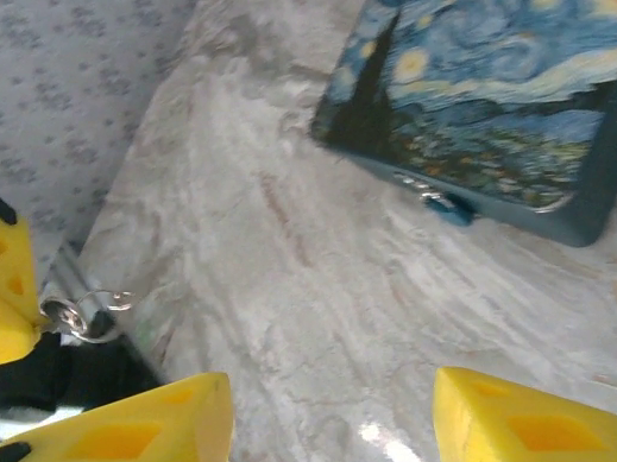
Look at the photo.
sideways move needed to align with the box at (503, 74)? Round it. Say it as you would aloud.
Right: eight centimetres.
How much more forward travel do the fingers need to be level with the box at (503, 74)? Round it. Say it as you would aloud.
Seventeen centimetres.
